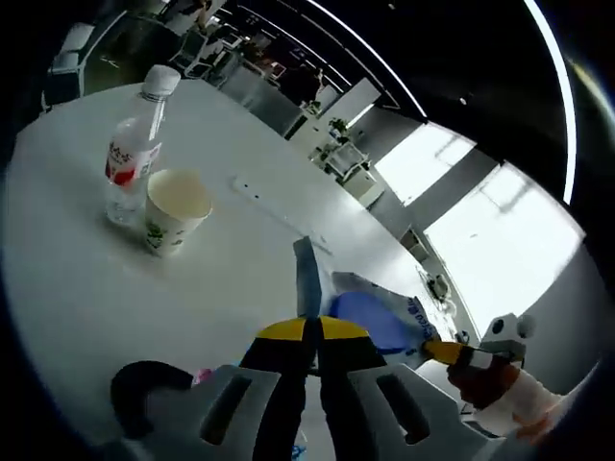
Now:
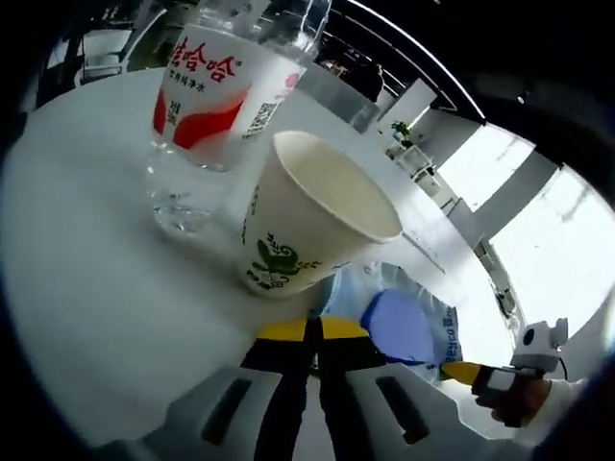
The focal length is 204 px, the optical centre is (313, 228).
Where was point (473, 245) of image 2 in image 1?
[399, 237]
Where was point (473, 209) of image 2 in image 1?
[407, 202]
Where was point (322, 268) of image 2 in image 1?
[169, 233]
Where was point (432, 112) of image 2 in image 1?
[375, 110]
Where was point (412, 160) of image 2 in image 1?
[347, 156]
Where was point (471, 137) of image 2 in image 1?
[411, 135]
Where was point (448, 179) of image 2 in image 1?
[383, 173]
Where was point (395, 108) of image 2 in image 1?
[336, 105]
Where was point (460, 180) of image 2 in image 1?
[396, 174]
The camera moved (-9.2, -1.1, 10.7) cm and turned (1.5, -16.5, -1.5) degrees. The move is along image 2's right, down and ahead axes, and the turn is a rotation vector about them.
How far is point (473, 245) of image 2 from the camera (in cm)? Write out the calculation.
In image 1: (399, 237)
Lens distortion: too large to triangulate
Depth by eye ~ 118.5 cm
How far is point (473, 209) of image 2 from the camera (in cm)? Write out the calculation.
In image 1: (407, 202)
Lens distortion: too large to triangulate
Depth by eye ~ 238.1 cm
